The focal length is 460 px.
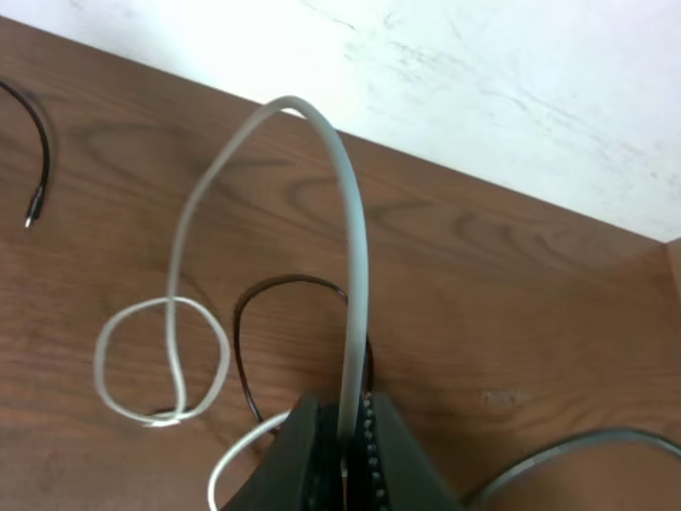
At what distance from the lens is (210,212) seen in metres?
0.448

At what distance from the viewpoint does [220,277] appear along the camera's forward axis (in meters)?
0.431

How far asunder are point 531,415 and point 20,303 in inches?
21.76

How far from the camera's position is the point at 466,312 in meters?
0.572

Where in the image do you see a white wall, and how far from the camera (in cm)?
(528, 85), 50.2 cm

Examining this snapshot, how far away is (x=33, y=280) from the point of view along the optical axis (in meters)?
0.356

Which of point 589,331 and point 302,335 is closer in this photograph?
point 302,335

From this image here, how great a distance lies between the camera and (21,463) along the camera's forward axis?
0.317 m

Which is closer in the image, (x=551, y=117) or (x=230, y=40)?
(x=230, y=40)

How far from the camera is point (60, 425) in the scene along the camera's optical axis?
1.096 ft

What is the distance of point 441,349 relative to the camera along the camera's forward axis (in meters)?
0.533

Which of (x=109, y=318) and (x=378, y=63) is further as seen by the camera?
(x=378, y=63)

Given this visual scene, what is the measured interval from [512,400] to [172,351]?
405 mm

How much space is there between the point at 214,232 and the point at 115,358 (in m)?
0.142

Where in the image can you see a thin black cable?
(290, 278)

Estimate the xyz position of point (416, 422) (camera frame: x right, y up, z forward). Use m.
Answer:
(0.080, -0.176, 0.484)

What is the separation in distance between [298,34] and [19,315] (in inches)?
13.18

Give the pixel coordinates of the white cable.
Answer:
(172,300)

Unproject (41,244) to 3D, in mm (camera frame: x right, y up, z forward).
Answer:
(-238, 8, 367)

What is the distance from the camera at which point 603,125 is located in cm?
56.7
